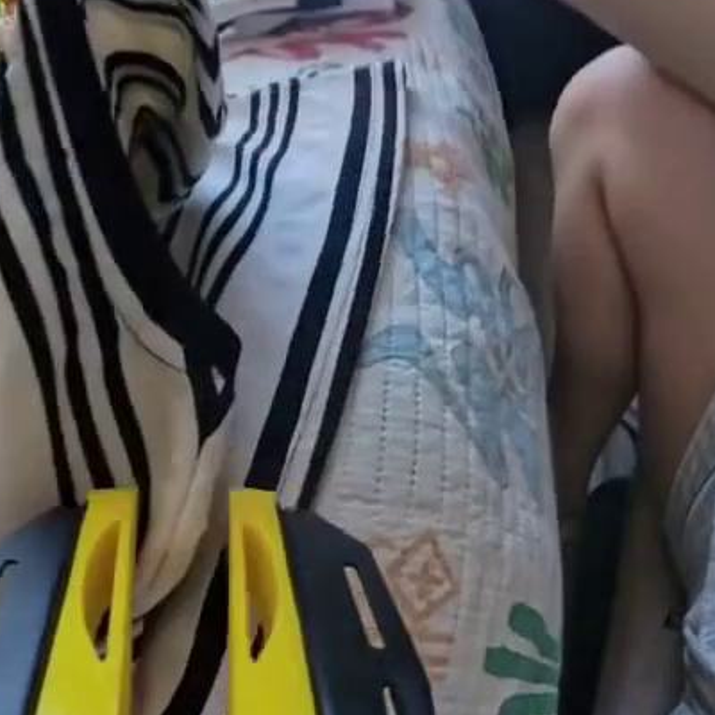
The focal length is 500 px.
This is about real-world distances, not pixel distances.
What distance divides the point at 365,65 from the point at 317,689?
452mm

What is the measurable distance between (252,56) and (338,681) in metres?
0.552

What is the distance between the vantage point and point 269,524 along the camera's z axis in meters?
0.101

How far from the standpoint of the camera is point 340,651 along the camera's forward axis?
0.074 m

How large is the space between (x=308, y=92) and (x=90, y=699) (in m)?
0.422

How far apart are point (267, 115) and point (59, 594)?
373mm

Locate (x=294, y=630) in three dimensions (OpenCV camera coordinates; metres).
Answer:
(-0.009, 0.045, 0.076)

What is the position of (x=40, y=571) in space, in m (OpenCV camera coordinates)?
(-0.057, 0.038, 0.072)

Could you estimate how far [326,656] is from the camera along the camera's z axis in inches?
2.86

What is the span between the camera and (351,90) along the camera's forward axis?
37.4 cm

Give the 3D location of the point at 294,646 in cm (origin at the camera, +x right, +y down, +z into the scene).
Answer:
(-0.8, 4.7, 7.3)

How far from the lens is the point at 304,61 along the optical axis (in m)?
0.437

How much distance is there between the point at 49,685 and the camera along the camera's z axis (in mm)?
52

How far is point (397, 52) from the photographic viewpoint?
424 mm

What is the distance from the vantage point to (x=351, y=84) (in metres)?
0.380

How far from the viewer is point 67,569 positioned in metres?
0.075
